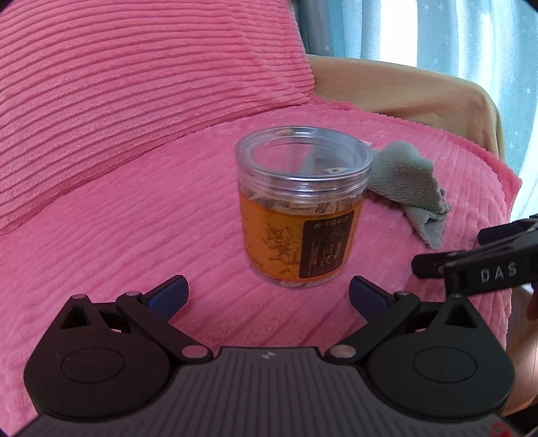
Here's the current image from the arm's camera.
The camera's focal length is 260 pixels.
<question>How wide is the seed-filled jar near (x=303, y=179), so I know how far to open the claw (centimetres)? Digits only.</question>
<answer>7.6</answer>
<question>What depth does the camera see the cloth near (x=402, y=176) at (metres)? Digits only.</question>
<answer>0.214</answer>
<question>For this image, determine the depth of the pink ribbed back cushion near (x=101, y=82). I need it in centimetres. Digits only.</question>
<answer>28.4</answer>
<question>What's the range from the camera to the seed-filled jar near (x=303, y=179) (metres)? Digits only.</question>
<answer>0.134</answer>
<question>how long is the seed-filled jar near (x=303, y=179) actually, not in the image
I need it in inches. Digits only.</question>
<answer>4.5</answer>
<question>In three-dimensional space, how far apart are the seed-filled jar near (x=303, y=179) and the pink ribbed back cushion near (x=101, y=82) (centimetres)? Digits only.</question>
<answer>36.8</answer>
